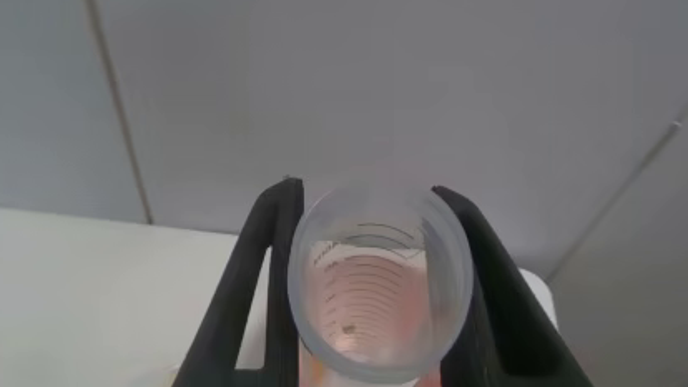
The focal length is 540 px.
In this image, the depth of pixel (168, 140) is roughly 42.2 cm.
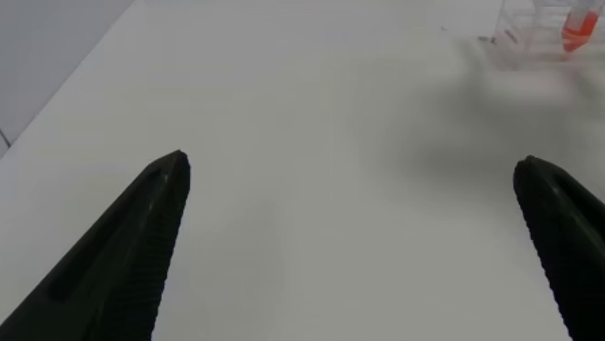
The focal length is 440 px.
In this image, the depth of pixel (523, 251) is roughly 27.6 cm.
